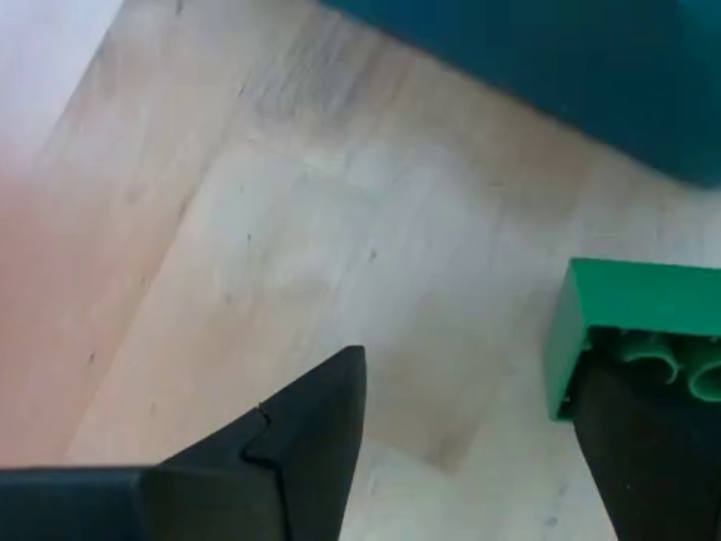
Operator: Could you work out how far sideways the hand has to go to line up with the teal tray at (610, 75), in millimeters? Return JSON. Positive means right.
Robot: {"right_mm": 26}
